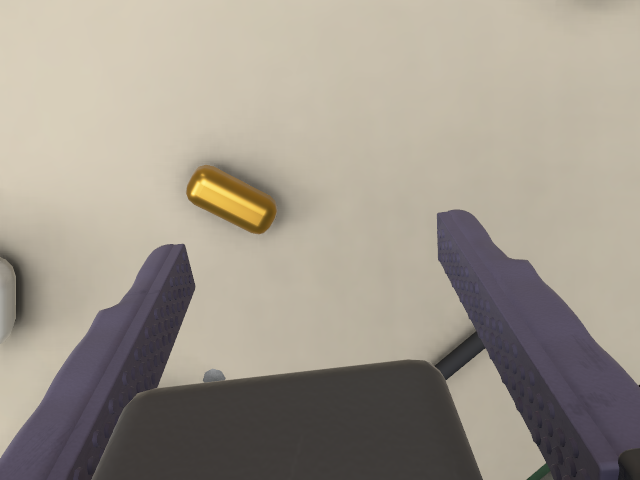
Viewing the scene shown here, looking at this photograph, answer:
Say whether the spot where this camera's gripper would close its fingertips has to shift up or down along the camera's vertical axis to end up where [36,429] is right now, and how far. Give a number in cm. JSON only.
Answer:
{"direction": "down", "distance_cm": 3.1}

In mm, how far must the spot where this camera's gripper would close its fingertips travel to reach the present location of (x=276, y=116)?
131

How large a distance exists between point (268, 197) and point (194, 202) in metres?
0.039

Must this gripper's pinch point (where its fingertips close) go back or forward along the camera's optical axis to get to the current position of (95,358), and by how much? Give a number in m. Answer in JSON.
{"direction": "back", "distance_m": 0.058}

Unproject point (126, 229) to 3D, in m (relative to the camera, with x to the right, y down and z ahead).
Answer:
(-0.110, -0.006, 0.293)

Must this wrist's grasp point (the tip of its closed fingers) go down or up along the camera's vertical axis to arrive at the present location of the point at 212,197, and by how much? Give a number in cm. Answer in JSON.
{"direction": "up", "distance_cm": 2.6}

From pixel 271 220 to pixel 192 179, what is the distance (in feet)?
0.153

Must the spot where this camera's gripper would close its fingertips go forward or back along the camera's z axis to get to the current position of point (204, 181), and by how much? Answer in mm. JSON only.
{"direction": "forward", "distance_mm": 97}

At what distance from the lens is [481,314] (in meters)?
0.125

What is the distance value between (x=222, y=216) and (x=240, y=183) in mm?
20

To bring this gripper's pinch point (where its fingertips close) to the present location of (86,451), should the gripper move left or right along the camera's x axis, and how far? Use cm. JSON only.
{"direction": "left", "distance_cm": 3.9}

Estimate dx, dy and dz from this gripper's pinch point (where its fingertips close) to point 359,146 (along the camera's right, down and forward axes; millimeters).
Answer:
(24, -56, 119)

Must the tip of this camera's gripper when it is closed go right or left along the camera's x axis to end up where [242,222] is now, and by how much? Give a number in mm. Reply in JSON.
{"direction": "left", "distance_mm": 39}

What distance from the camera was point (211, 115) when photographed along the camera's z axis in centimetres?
27.4

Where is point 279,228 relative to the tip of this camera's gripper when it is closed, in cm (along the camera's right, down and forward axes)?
(-2.2, -1.0, 13.3)

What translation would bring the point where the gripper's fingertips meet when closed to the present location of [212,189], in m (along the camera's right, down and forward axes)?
(-0.054, -0.030, 0.098)

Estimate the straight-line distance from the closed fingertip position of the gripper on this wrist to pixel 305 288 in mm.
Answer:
152

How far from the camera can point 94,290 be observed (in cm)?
30.6

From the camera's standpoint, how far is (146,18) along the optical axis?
25.4 cm

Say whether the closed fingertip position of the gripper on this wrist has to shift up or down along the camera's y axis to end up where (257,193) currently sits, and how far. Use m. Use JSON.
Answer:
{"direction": "up", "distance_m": 0.029}
